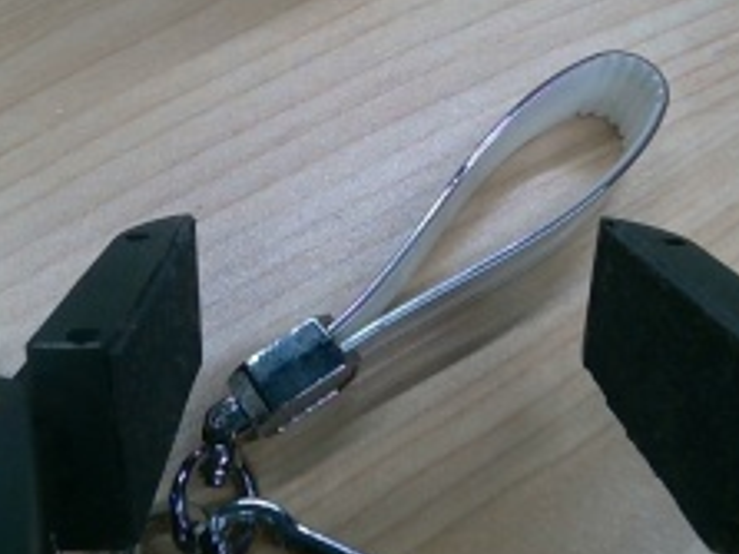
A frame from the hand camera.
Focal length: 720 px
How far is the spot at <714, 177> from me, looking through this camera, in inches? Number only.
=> 5.4
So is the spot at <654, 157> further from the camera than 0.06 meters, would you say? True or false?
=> true
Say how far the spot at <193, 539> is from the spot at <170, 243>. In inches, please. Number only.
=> 1.8
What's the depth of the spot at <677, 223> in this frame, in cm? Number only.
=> 13.3
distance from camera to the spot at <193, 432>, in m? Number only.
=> 0.111
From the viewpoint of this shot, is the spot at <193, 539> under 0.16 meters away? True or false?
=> true
